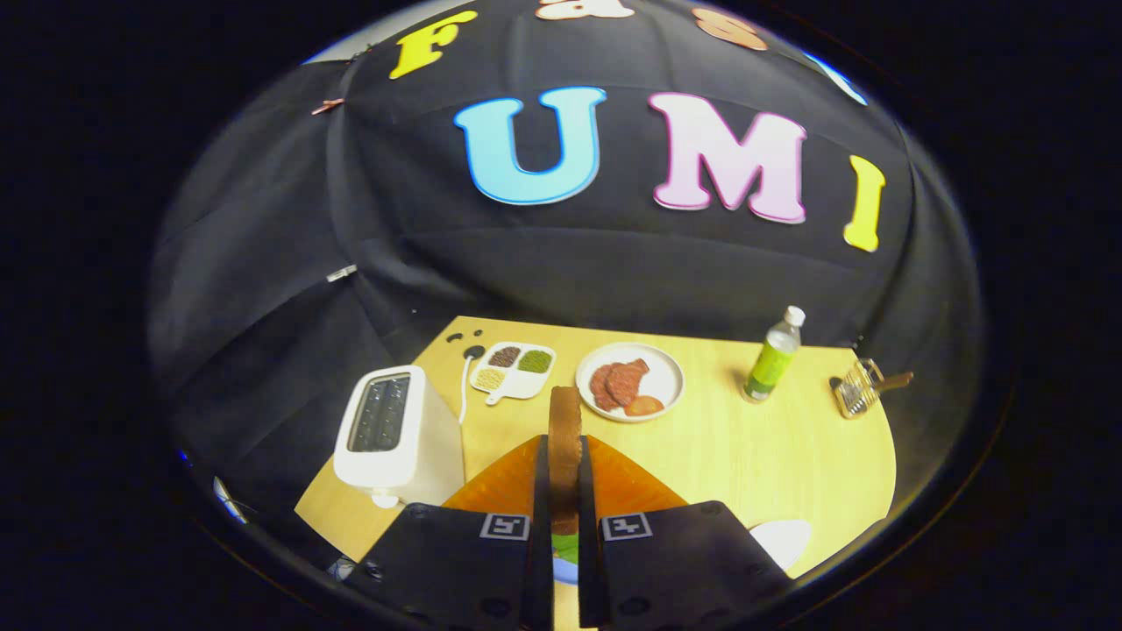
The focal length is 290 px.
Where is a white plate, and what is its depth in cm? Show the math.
Location: (663, 382)
Edge pixels: (576, 382), (684, 382)
Apparent size = 684 - 576 = 108 px
Physical size ≈ 20.6 cm
Distance = focal length * physical size / apparent size = 290 * 20.6 / 108 = 55.3 cm
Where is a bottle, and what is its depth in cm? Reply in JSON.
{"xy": [781, 343], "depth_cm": 36.7}
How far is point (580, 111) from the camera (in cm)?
39.1
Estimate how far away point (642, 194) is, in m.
0.488
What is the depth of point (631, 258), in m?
0.589
